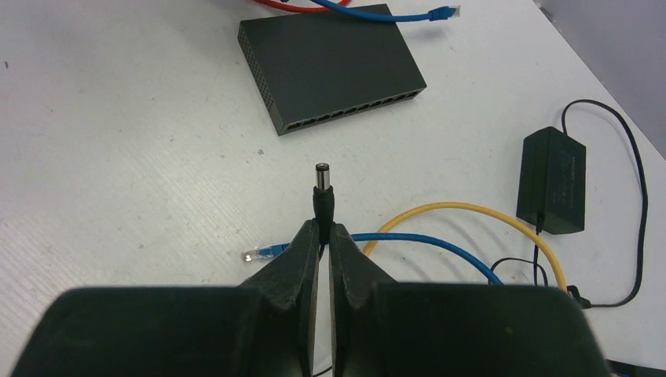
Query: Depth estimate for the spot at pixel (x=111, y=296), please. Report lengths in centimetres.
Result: 3.3 cm
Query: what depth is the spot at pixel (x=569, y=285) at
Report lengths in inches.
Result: 13.9 in
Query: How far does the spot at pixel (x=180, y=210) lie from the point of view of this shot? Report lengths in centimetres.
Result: 25.4 cm
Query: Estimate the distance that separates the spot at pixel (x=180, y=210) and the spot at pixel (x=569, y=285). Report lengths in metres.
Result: 0.385 m
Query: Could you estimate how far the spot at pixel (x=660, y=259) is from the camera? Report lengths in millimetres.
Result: 439 mm
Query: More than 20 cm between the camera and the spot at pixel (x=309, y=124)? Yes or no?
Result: Yes
